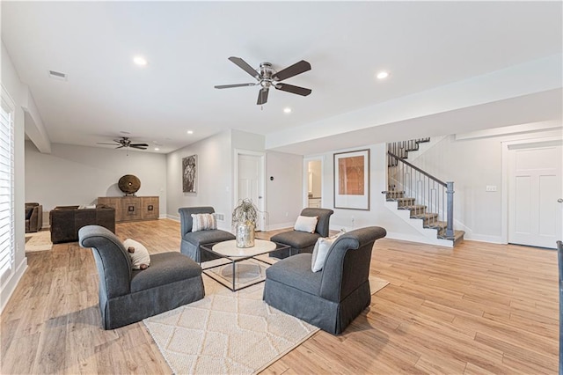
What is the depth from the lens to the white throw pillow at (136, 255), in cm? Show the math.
Edge pixels: (130, 238), (143, 269)
True size across the line of sight ≈ 32.6 cm
Size in pixels = √((143 − 130)² + (269 − 238)²) = 34 px
Focal length ≈ 250 px
Distance = focal length × true size / size in pixels = 250 × 32.6 / 34 = 239.7 cm
